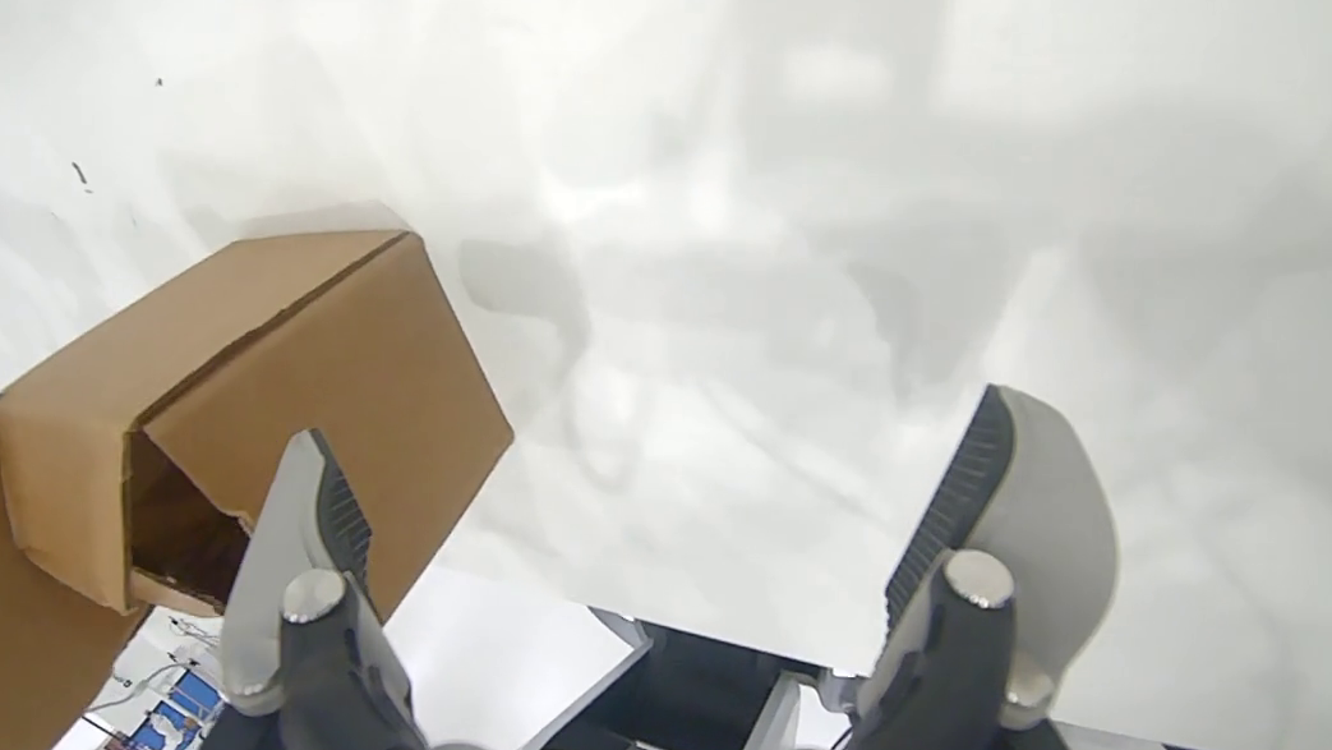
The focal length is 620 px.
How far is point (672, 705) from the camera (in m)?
0.77
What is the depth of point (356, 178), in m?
0.15
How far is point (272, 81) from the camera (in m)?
0.14
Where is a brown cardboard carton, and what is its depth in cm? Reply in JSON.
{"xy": [264, 353], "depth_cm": 12.6}
